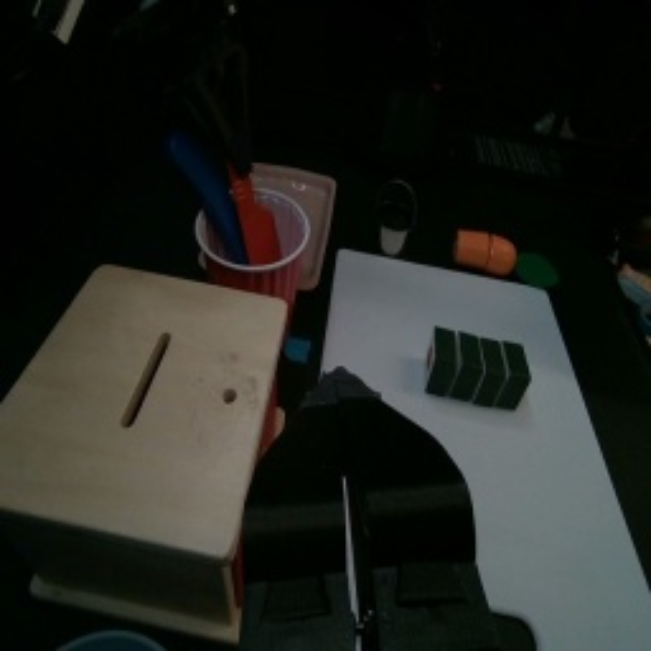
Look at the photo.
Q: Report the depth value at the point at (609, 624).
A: 0.290m.
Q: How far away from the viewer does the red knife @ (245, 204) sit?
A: 0.349m.
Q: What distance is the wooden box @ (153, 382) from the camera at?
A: 0.248m.
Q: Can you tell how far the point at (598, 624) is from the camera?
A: 0.289m.
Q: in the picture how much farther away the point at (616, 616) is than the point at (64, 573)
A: 0.045m.
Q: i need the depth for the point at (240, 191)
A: 0.344m.
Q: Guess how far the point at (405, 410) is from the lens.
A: 0.387m.
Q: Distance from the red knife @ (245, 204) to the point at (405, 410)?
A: 0.211m.
